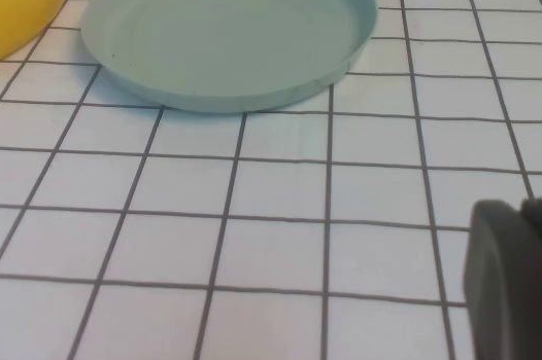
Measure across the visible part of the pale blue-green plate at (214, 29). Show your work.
Actual span ≈ 18.6 cm
Edges: (82, 29), (372, 29)
Span in pixels = 372 − 82 = 290 px
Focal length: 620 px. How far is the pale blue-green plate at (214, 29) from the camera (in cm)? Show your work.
Depth = focal length × actual span ÷ span in pixels = 620 × 18.6 ÷ 290 = 39.8 cm
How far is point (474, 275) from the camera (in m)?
0.114
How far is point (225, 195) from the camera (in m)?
0.314
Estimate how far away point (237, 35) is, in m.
0.419
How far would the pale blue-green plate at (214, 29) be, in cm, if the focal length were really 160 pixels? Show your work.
Depth = focal length × actual span ÷ span in pixels = 160 × 18.6 ÷ 290 = 10.3 cm
